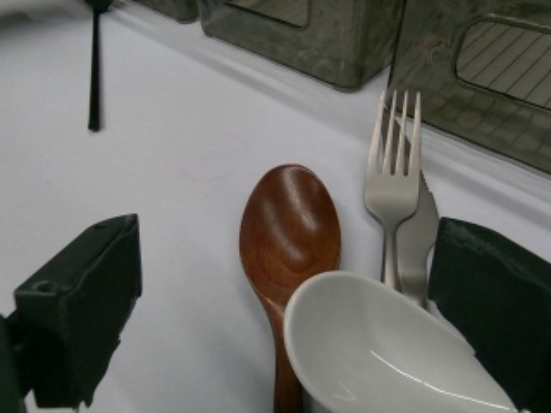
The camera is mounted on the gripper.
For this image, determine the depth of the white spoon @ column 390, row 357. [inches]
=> 4.6
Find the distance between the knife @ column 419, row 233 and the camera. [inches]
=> 6.3
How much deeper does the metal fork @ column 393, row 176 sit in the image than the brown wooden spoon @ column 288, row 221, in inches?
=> 1.0
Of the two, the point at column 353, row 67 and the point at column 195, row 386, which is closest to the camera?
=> point at column 195, row 386
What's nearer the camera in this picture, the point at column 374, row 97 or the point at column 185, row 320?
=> point at column 185, row 320
